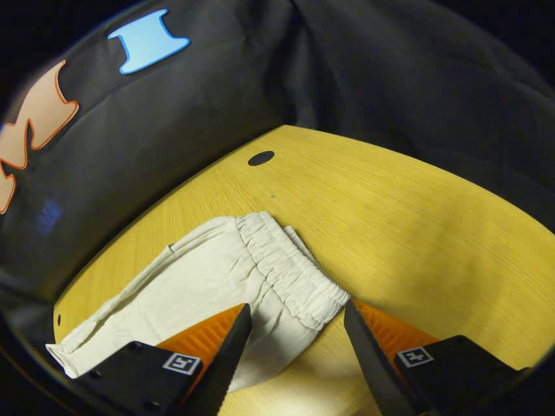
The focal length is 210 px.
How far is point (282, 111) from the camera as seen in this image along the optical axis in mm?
536

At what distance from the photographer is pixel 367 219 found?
8.27 inches

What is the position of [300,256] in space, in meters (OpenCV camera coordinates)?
(0.020, 0.049, 0.181)

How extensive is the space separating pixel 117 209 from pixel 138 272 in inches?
10.13

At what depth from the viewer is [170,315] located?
0.17 metres

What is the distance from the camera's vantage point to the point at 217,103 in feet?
1.40

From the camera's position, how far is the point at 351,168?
0.975 ft

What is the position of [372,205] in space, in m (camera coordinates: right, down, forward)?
(0.111, -0.005, 0.225)

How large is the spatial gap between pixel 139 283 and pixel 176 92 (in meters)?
0.43

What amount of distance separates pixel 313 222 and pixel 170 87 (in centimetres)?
44.8

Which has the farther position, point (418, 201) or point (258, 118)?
point (258, 118)

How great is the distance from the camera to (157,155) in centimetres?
41.1

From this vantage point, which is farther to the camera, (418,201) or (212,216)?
(212,216)

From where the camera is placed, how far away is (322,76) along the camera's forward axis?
0.48 meters

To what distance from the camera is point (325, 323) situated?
132mm

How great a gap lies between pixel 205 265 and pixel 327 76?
618 mm

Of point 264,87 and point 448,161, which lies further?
point 264,87
